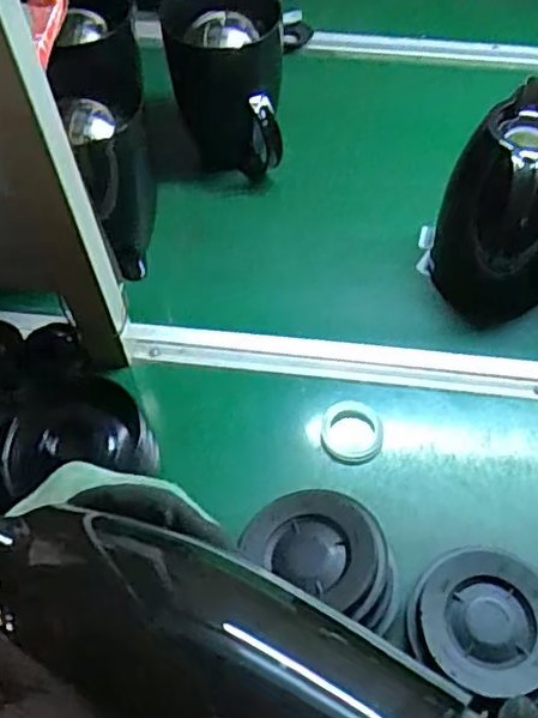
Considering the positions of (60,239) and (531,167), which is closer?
(531,167)

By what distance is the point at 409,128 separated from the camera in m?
0.878

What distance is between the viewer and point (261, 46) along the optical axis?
72.1 centimetres

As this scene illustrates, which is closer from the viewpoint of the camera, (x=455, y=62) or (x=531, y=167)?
(x=531, y=167)

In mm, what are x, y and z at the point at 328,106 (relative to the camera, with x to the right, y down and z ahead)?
(76, -321, 921)

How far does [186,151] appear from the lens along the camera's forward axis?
845 millimetres

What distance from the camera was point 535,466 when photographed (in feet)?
2.100

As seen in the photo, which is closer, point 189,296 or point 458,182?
point 458,182

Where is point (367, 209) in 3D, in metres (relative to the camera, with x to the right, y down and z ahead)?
(0.111, -0.170, 0.823)

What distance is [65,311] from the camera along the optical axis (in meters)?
0.754

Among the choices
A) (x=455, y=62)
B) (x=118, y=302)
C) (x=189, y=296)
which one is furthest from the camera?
(x=455, y=62)

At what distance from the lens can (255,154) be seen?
0.838 m

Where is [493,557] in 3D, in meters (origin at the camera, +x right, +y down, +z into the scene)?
(0.175, 0.156, 0.570)

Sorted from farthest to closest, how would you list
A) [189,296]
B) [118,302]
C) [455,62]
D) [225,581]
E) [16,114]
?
[455,62]
[189,296]
[118,302]
[16,114]
[225,581]

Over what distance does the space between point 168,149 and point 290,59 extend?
24.4 cm

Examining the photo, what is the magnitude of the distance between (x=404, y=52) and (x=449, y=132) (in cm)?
17.2

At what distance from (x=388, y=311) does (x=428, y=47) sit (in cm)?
42.2

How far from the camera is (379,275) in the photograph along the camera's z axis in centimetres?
76.7

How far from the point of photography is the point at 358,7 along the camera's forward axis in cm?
107.3

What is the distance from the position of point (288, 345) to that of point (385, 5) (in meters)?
0.642

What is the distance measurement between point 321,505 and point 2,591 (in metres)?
0.338

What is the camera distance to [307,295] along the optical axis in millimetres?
760

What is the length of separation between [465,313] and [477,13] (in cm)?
60.2
